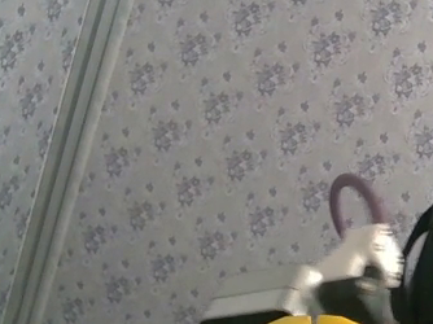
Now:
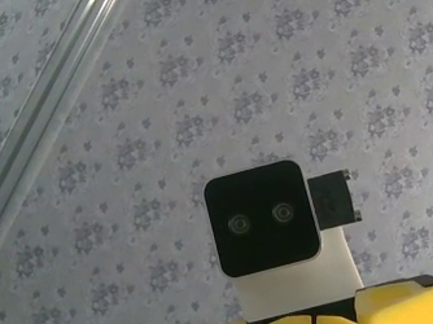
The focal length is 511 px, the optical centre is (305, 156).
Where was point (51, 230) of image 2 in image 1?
[131, 131]
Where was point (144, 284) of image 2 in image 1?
[223, 175]
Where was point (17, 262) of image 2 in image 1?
[106, 163]
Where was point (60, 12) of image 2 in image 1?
out of view
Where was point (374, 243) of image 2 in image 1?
out of view
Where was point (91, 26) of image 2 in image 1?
out of view
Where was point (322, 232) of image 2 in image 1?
moved
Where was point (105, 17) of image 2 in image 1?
out of view
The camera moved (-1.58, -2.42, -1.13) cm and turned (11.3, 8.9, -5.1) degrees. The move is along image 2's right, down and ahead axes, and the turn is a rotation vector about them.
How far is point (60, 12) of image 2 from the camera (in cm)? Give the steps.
Same point in image 1: out of view, so can't triangulate
Depth ≈ 64.8 cm
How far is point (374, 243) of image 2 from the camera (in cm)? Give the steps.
Same point in image 1: out of view, so can't triangulate
Depth ≈ 70.2 cm
